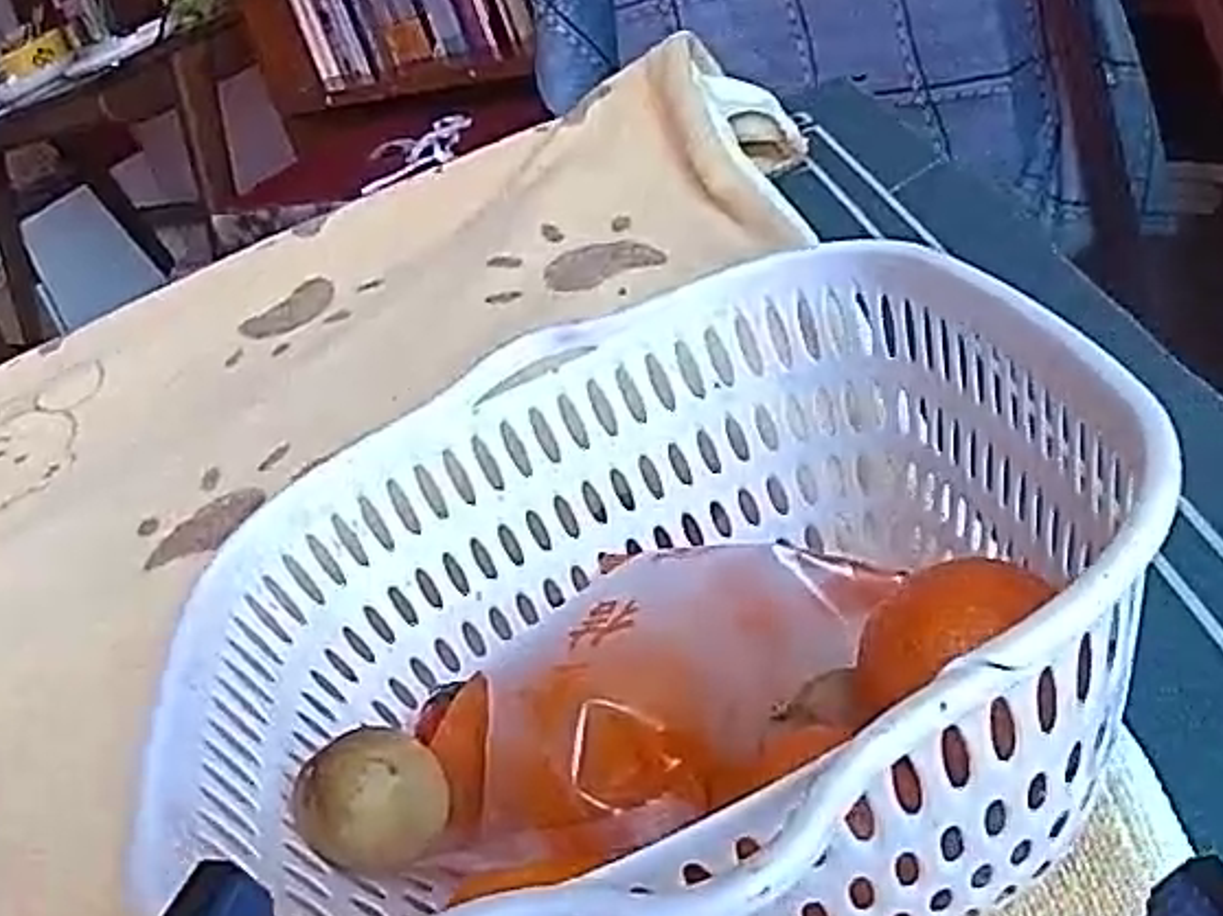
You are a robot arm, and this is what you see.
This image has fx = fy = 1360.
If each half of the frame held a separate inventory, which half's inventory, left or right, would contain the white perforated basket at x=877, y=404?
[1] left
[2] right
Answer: [2]
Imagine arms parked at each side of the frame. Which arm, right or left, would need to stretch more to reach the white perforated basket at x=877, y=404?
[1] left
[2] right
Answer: [1]
